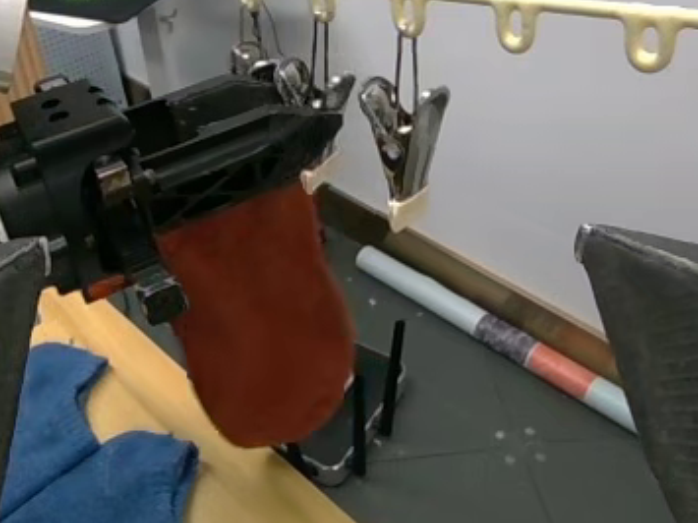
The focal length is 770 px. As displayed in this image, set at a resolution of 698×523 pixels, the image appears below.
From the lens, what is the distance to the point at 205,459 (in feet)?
1.312

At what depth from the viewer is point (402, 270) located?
143.7 cm

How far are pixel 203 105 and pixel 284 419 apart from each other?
0.158m

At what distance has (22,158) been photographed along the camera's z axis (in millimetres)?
200

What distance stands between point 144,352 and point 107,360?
0.075ft

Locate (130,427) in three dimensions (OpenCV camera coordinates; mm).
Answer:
(-117, 89, 411)

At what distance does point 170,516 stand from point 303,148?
21.2 centimetres

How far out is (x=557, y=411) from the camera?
1240 millimetres

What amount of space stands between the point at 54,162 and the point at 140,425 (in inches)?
9.68

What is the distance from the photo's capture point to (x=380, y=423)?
1186 mm

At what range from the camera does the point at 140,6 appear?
3.256ft

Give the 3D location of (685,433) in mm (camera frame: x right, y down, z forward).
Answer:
(36, 18, 90)

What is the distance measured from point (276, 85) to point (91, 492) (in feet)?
0.758

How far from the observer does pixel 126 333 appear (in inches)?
18.34

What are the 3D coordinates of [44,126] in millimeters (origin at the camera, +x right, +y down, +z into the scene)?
(-84, -37, 202)

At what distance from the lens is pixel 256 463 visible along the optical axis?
40.0 cm

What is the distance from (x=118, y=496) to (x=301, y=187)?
198mm

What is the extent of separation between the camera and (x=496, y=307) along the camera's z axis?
1361 mm
